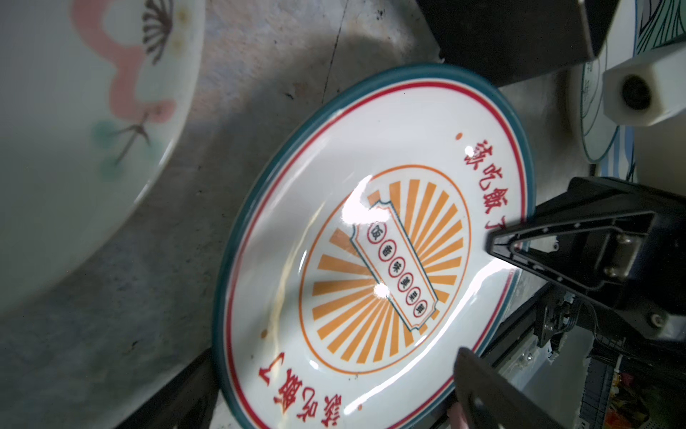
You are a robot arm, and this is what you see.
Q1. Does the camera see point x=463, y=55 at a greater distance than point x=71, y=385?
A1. Yes.

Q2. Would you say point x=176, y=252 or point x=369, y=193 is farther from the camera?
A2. Point x=369, y=193.

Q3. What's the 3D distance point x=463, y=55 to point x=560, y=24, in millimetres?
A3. 37 mm.

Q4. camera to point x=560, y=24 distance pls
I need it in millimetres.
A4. 89 mm.

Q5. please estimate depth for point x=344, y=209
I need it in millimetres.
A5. 111 mm.

